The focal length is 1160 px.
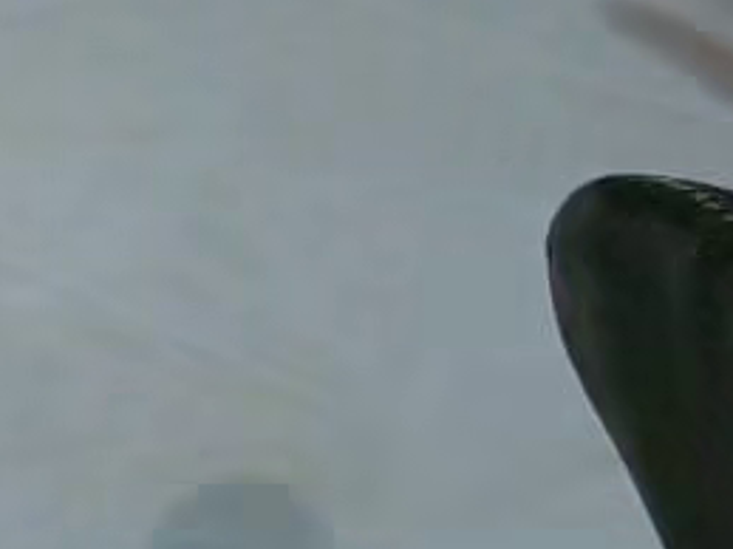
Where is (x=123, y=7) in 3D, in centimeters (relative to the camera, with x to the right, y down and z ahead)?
(-5.2, -5.8, 24.1)

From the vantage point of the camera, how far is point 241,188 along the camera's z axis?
199mm

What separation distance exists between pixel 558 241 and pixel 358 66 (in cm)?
13.2

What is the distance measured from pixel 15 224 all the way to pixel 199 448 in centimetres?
5.3

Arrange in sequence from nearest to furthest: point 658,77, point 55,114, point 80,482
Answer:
point 80,482
point 55,114
point 658,77

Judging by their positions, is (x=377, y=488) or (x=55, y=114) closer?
(x=377, y=488)

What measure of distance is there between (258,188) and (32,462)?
0.069 m

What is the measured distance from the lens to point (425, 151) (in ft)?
0.709

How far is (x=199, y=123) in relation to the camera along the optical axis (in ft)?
0.693

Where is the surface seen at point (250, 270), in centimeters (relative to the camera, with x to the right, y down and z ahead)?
(-1.9, -0.1, 18.4)

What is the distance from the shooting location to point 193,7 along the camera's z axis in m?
0.245

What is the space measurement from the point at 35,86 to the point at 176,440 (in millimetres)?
89

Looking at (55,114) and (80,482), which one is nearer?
(80,482)

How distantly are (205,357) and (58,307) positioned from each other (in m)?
0.024

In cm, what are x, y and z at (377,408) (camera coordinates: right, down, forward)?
(0.1, 1.8, 16.8)

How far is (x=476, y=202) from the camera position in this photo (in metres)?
0.207

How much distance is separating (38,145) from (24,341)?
48mm

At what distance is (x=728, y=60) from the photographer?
0.257 m

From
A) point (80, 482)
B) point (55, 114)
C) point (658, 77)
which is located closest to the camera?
point (80, 482)

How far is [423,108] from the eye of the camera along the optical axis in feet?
0.744

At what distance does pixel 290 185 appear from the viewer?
0.202m

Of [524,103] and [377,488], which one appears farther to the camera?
[524,103]

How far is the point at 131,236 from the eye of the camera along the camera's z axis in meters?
0.185
